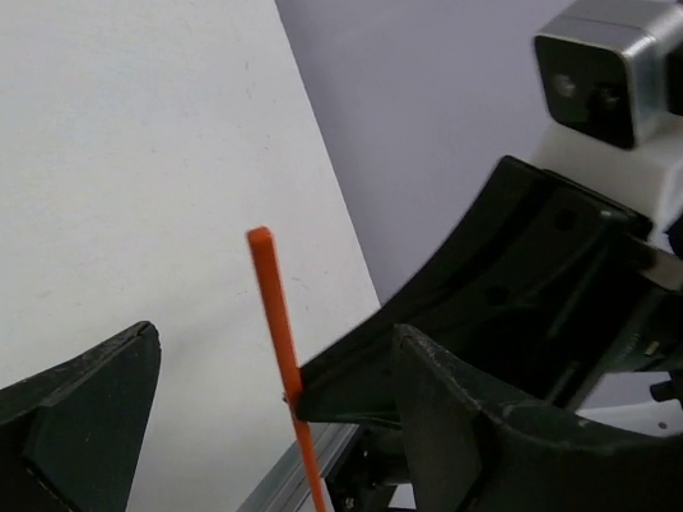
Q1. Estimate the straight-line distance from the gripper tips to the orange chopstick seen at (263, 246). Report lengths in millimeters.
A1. around 28 mm

